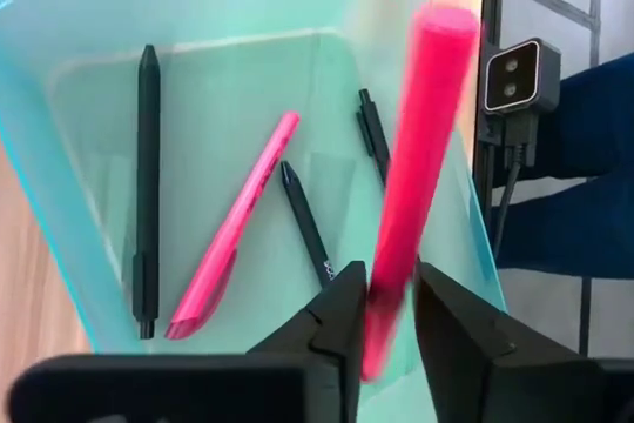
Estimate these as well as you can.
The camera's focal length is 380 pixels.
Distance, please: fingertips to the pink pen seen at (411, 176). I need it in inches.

~1.7 in

